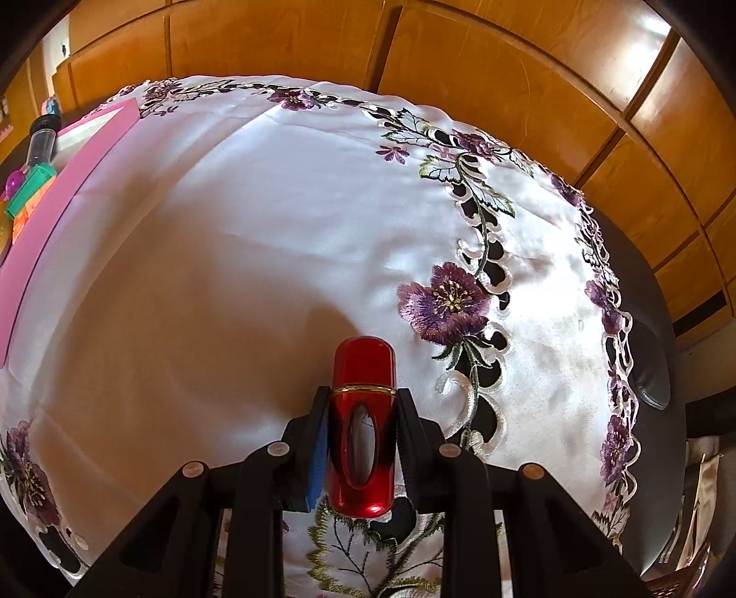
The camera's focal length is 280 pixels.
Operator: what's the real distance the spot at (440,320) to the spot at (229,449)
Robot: Around 123 millimetres, point to point.
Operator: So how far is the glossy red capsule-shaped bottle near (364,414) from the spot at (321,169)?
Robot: That's roughly 174 millimetres.
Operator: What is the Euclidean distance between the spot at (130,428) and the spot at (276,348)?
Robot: It's about 83 millimetres.
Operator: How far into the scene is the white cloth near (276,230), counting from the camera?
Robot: About 154 millimetres from the camera.
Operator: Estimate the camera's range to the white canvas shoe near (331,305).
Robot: I can't spot any white canvas shoe.
